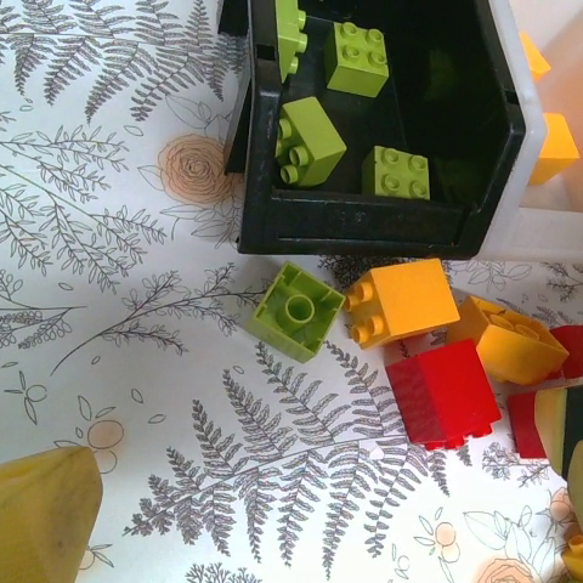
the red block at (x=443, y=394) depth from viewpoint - 20.5 cm
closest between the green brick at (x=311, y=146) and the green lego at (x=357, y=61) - the green brick
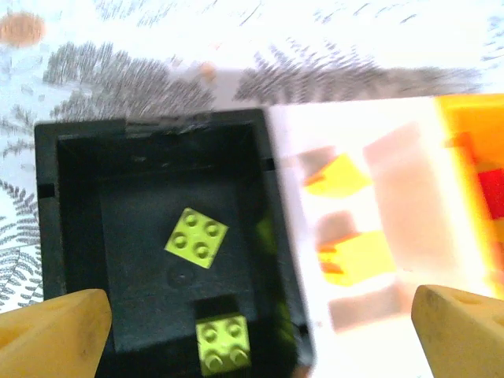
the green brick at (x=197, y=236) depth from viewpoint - 20.8 cm
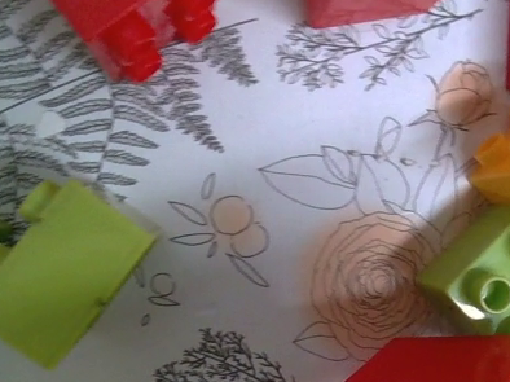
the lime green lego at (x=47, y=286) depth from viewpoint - 9.3 cm
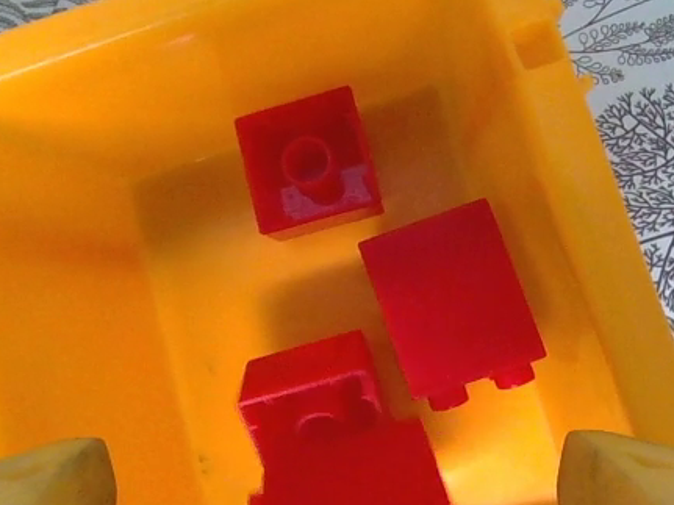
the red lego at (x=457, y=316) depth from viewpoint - 13.8 cm
